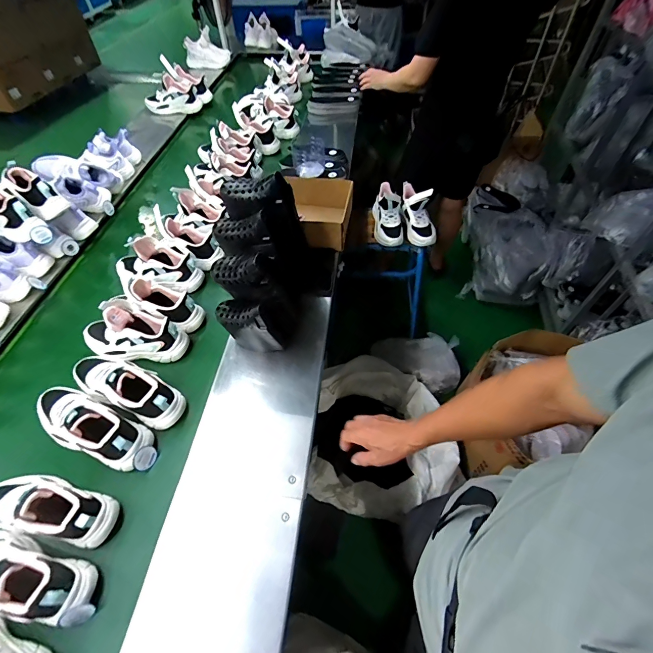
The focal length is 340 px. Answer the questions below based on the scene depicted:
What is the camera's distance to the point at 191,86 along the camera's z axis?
149.0cm

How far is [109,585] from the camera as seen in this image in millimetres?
588

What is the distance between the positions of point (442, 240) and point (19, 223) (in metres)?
1.61

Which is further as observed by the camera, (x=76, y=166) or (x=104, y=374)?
(x=76, y=166)

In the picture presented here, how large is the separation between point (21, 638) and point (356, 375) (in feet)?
3.37

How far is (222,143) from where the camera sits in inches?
46.33

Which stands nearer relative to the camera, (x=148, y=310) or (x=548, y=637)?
(x=548, y=637)

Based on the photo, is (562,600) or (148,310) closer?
(562,600)

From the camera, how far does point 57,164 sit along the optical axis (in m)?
1.06

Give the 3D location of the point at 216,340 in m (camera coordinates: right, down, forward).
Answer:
(-0.294, 0.038, 0.914)

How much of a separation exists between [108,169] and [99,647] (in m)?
1.27

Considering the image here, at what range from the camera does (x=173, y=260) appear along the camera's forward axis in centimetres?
94.4

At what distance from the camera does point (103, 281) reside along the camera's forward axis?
1.02 meters

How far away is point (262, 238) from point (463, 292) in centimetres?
130.3

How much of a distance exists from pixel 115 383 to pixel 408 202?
100.3cm

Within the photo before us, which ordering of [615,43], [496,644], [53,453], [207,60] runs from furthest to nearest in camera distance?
[207,60] → [615,43] → [53,453] → [496,644]

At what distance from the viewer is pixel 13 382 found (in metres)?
0.85

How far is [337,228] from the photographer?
926 millimetres

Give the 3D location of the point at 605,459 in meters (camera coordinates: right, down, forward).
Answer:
(0.185, 0.089, 0.228)

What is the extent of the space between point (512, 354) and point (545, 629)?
102.6 cm

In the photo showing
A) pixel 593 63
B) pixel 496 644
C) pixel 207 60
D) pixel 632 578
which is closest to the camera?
pixel 632 578

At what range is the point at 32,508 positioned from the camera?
552 millimetres

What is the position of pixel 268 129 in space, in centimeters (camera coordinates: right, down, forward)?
(-22.2, -75.0, 130.2)
